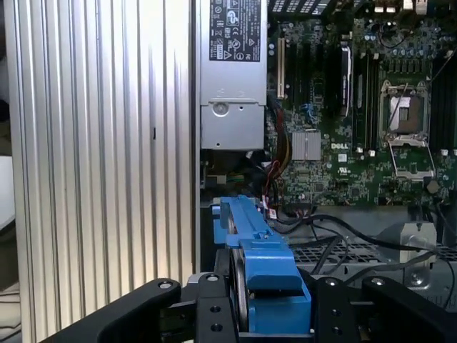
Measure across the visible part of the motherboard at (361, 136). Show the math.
Physical size ≈ 28.5 cm
Endpoints: (360, 18), (363, 204)
Apparent size = √((363 − 360)² + (204 − 18)²) = 186 px
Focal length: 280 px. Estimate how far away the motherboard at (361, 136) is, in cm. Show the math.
Depth = focal length × physical size / apparent size = 280 × 28.5 / 186 = 42.9 cm
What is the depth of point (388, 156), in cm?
44.1
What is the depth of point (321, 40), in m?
0.426
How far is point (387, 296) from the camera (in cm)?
10.1
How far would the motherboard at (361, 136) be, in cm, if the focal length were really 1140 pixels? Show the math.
Depth = focal length × physical size / apparent size = 1140 × 28.5 / 186 = 174.7 cm
